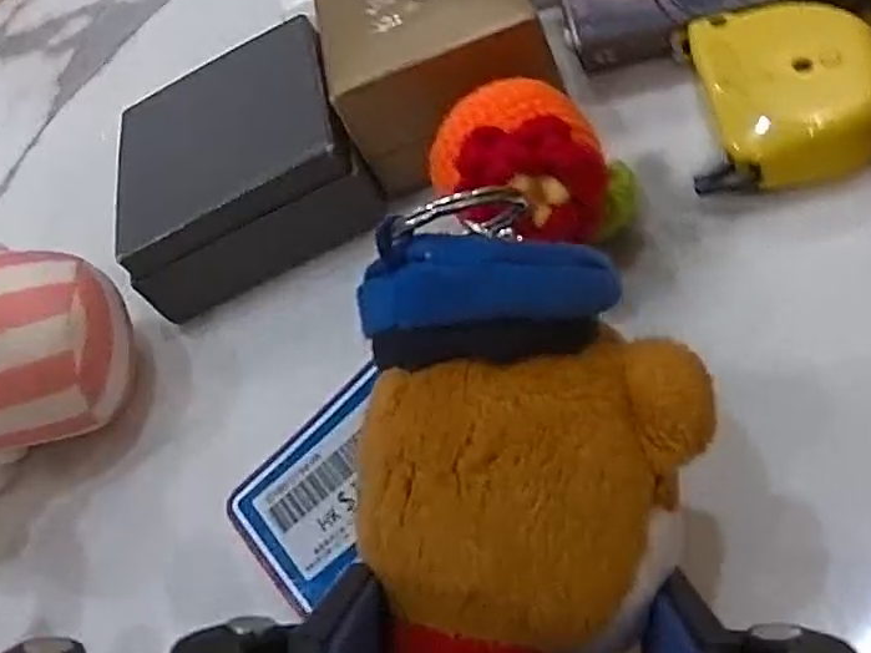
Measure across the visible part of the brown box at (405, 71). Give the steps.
Real span ~ 5.5 cm
Edge pixels: (332, 103), (536, 16)
Span in pixels = sqrt((536 - 332)**2 + (103 - 16)**2) = 222 px
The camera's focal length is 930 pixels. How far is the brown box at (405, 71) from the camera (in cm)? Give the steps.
Depth = focal length * real span / span in pixels = 930 * 5.5 / 222 = 23.0 cm
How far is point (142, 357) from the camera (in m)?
0.258
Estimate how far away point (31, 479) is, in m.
0.250
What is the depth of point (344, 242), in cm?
25.4
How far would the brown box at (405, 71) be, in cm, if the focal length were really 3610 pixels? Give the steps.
Depth = focal length * real span / span in pixels = 3610 * 5.5 / 222 = 89.4 cm
